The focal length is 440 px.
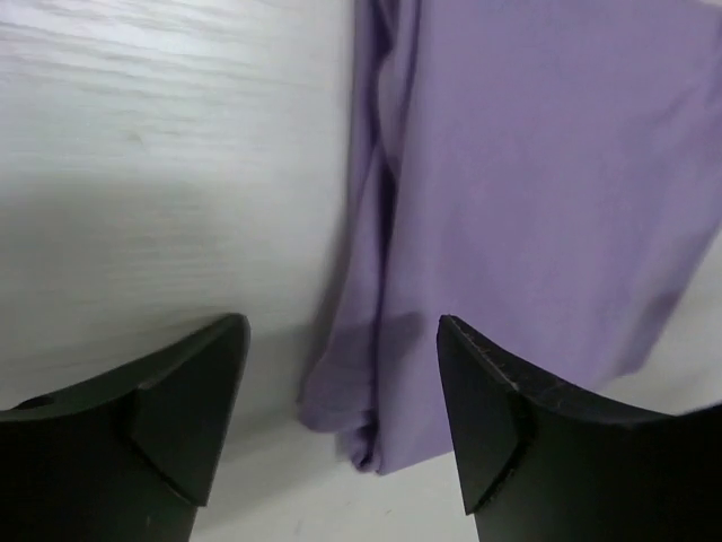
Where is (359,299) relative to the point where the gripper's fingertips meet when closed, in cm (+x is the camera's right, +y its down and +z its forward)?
(0.8, -0.8, 1.0)

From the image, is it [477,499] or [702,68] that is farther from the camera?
[702,68]

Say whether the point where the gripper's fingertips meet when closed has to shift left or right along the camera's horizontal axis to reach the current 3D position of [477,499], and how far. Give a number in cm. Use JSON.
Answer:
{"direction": "right", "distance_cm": 3.5}

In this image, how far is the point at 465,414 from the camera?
11.4 centimetres

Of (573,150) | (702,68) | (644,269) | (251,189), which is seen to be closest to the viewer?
(251,189)

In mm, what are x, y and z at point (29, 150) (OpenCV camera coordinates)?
(-80, -31, 108)

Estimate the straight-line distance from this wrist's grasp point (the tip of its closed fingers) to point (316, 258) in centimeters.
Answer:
2.7

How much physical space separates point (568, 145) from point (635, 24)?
0.060m

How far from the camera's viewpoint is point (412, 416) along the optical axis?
186 mm

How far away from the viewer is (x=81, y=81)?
4.35 inches

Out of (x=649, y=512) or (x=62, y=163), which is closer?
(x=649, y=512)

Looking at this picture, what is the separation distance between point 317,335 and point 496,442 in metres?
0.092

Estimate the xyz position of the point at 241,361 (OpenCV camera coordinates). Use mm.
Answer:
(-38, 30, 152)

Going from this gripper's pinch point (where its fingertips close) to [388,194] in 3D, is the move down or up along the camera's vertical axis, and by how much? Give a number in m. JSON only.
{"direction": "up", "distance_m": 0.045}

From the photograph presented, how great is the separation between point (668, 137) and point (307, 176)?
0.211 m

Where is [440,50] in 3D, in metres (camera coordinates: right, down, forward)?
(0.028, -0.072, 0.140)

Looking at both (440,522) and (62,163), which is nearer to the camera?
(62,163)

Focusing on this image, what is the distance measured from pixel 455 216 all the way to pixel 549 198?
0.200ft

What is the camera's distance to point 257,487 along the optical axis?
173mm

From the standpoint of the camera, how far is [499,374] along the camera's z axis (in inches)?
3.60

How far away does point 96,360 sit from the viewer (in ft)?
0.424

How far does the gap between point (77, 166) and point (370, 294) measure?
9.7cm

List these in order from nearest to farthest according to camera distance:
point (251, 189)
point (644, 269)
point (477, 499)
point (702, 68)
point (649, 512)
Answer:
point (649, 512) → point (477, 499) → point (251, 189) → point (702, 68) → point (644, 269)

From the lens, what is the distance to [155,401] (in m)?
0.089

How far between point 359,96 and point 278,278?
2.62 inches

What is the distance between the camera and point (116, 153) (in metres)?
0.119

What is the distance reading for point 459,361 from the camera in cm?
11.9
